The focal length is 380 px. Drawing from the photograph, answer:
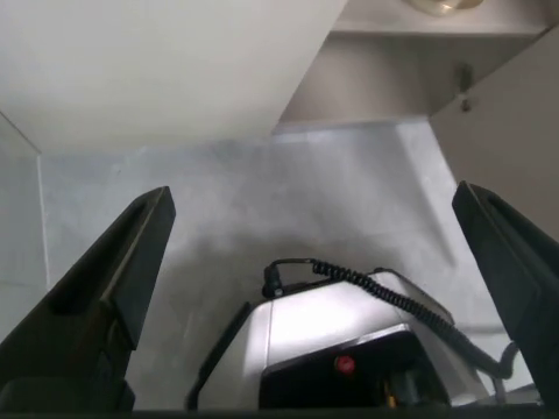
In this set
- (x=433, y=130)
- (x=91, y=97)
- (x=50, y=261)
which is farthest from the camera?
(x=433, y=130)

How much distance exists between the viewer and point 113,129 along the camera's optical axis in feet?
1.98

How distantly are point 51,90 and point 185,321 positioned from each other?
47.3cm

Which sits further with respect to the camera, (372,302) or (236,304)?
(236,304)

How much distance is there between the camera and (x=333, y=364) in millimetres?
561

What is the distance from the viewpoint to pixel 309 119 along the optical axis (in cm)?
79.2

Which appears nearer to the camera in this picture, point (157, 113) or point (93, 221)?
point (157, 113)

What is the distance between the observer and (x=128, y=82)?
1.576ft

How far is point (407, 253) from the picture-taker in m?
0.92

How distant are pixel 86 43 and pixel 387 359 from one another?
0.58m

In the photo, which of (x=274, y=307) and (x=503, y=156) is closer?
(x=274, y=307)

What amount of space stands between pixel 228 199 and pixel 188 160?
0.394 ft

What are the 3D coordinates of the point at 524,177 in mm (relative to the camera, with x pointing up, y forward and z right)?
(60, 695, 458)

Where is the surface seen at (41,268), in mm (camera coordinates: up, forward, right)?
(-104, 670, -419)

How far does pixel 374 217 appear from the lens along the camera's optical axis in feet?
3.00

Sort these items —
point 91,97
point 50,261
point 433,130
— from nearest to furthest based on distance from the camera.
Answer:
point 91,97 → point 50,261 → point 433,130

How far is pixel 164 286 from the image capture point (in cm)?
74.8

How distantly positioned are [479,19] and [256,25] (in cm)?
36.3

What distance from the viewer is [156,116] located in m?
0.59

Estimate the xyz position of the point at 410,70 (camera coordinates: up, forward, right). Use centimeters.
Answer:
(32.9, 89.3, 31.0)

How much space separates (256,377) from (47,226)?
48.4 centimetres

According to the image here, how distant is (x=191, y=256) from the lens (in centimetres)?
77.5

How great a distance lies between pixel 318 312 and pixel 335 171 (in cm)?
43.3
